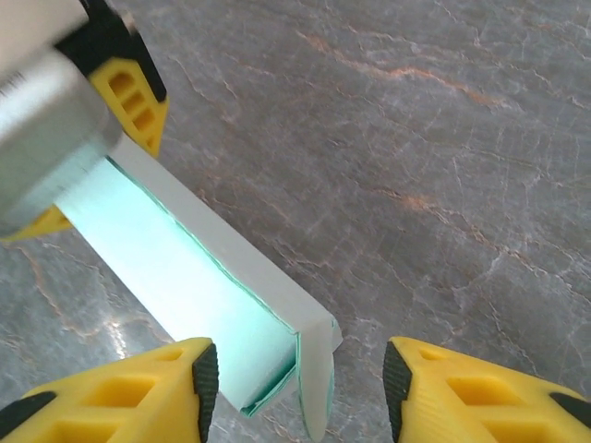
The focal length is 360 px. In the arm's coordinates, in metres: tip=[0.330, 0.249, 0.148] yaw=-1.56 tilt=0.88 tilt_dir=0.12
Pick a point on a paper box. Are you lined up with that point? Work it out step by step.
Paper box: pixel (204, 281)
Spot straight below the gripper: (327, 367)
Gap right in the picture ≈ -0.033 m
Gap up in the picture ≈ 0.023 m
Picture right, in the arm's axes = (cos(yaw), sin(yaw)) = (cos(-1.56), sin(-1.56)) = (0.011, -1.000)
Picture up, in the arm's axes = (-sin(yaw), cos(yaw)) = (1.000, 0.011)
Move = gap right × picture right + gap up × picture up = -0.033 × (0.011, -1.000) + 0.023 × (1.000, 0.011) = (0.023, 0.033) m
Goal = tip + move = (0.330, 0.249) + (0.023, 0.033) = (0.353, 0.282) m
Length of the move = √(0.023² + 0.033²) = 0.040 m
Lined up (within 0.02 m)? 0.040 ≥ 0.02, so no
